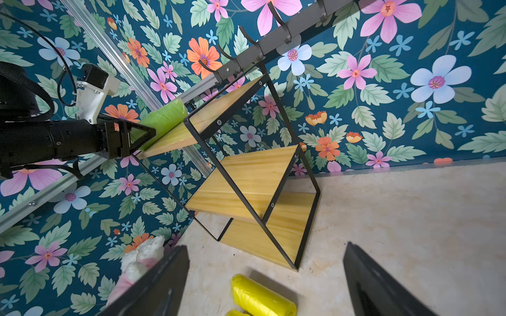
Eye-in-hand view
After the wrist spins the camera half a turn around its viewing axis, where would the green roll seen at (x=164, y=119) be relative to the yellow roll seen at (x=259, y=301): right or left?
Right.
Does the green roll seen at (x=164, y=119) come before or after the image centre in a left-to-right scan?
Before.
Once the picture is rotated 180 degrees, which would have the smaller top-origin y pixel value, the yellow roll seen at (x=259, y=301) or the green roll seen at (x=164, y=119)?
The yellow roll.
